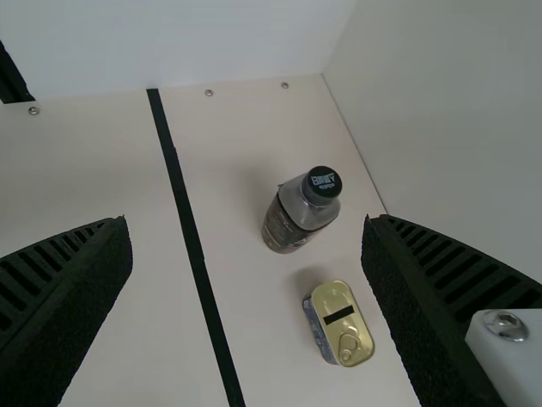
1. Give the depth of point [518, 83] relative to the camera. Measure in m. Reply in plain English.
The range from the camera to point [518, 83] is 0.341 m.
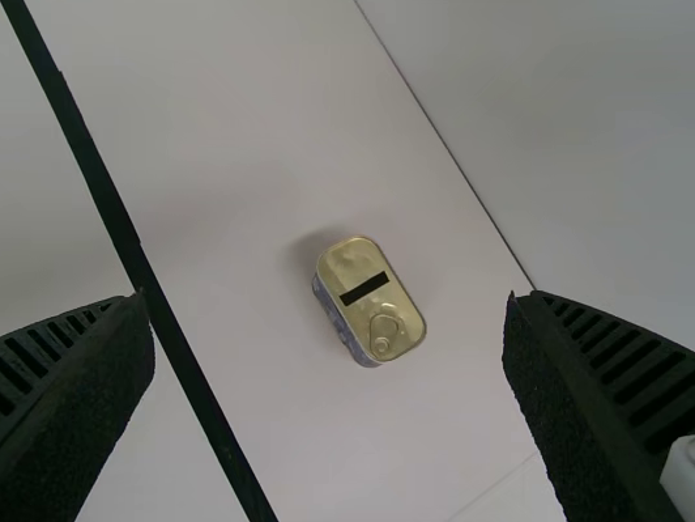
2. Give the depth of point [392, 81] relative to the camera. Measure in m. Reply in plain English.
The range from the camera to point [392, 81] is 0.537 m.
